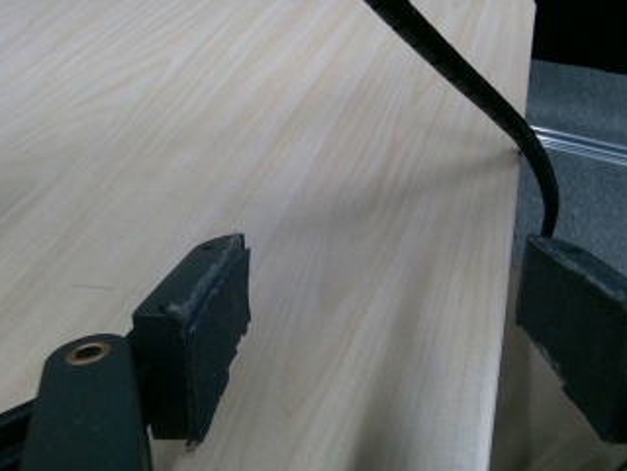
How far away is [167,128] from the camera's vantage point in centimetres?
24.7

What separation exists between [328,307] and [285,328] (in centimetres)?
1.9

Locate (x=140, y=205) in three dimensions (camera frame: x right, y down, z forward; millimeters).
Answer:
(-83, -15, 210)

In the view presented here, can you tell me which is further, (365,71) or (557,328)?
(365,71)

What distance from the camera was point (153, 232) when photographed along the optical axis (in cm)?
19.9

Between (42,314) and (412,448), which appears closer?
(412,448)

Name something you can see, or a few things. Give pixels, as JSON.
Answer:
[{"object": "black cable", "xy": [479, 97]}]

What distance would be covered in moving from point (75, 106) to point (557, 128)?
1.368 meters

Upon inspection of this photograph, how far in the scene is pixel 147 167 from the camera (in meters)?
0.226

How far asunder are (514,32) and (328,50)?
0.489 feet

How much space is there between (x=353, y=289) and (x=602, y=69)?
1.420 metres

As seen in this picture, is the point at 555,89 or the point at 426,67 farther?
the point at 555,89

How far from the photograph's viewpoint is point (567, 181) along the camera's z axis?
111.4 cm

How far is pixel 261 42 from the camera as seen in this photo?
307mm

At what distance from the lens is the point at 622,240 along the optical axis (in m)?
0.986

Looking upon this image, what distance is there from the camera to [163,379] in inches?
2.85

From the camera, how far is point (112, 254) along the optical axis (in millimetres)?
192

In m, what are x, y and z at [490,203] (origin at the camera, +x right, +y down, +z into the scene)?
(0.088, -0.016, 0.204)
